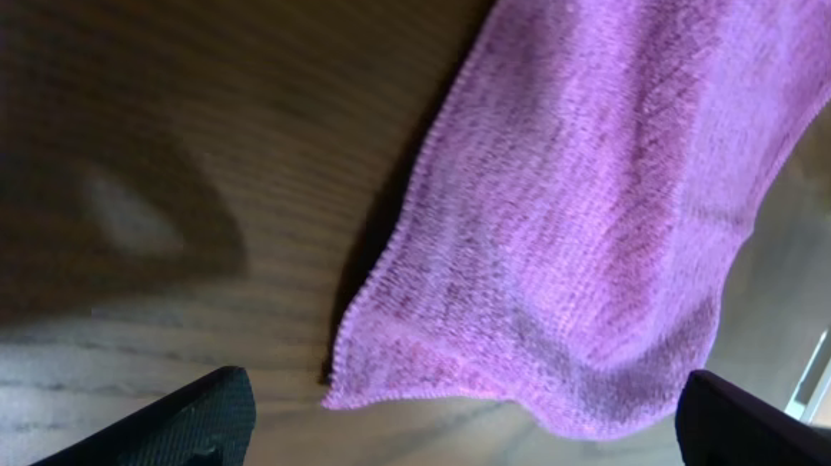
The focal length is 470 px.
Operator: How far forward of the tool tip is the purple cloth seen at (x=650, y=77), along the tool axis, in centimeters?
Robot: 10.9 cm.
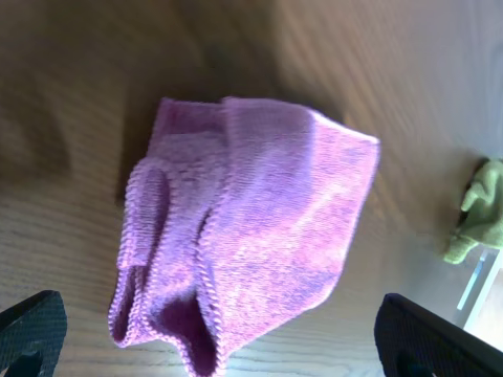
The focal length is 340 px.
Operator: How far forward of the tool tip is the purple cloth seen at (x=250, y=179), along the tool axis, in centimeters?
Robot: 4.9 cm.
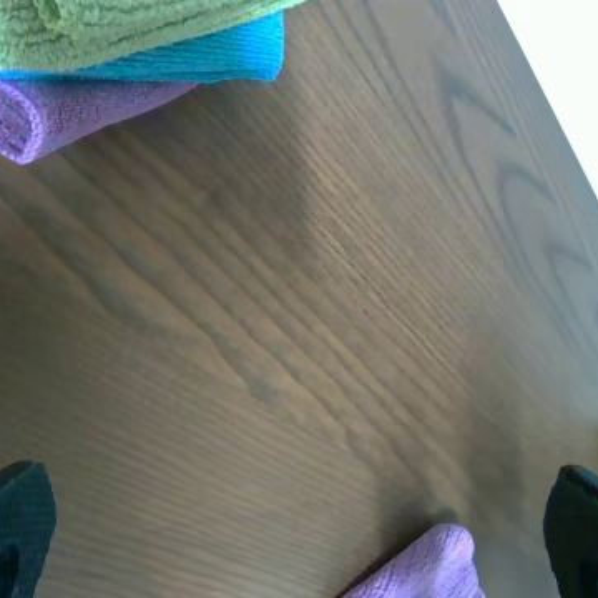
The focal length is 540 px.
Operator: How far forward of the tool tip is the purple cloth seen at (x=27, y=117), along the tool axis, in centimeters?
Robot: 11.2 cm.
